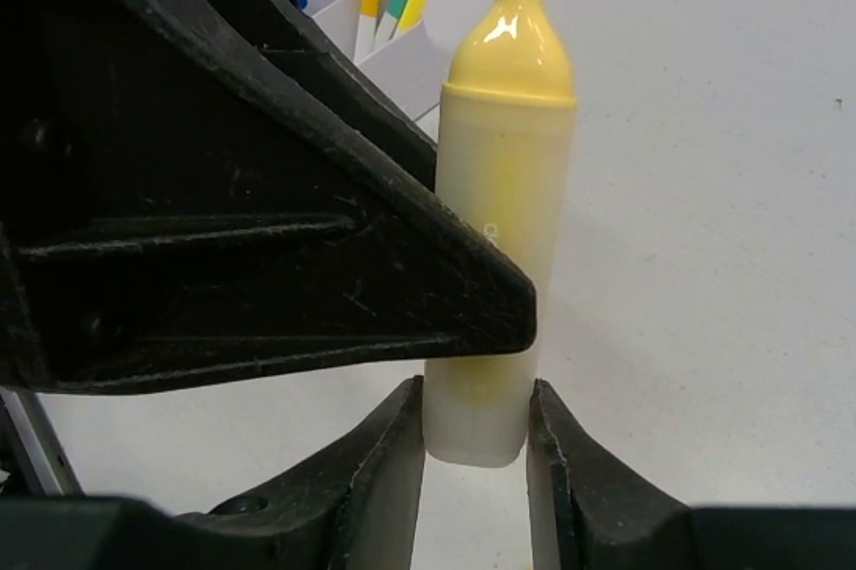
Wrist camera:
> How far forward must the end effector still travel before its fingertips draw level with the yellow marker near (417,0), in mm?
383 millimetres
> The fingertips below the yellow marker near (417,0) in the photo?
yep
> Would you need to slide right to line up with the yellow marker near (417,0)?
nope
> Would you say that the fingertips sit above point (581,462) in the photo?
yep
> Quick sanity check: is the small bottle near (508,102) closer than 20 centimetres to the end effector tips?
yep
